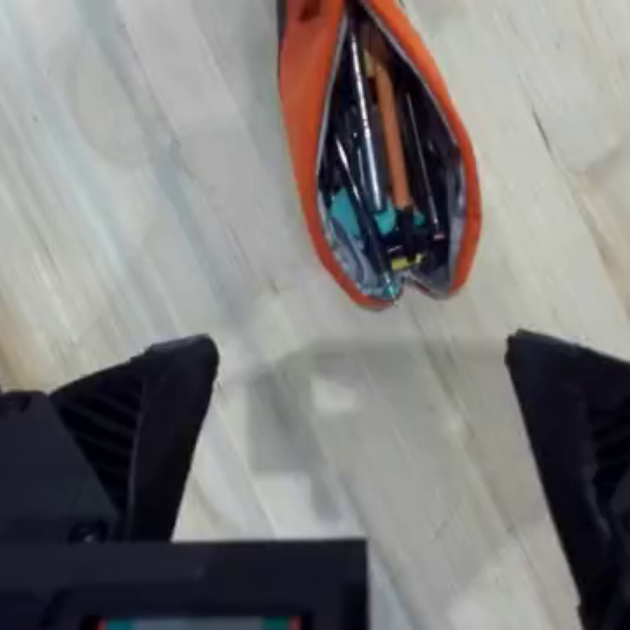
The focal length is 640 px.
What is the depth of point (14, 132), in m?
0.429
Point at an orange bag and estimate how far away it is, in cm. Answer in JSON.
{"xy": [378, 142], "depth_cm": 39.9}
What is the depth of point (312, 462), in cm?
43.6
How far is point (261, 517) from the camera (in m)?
0.436
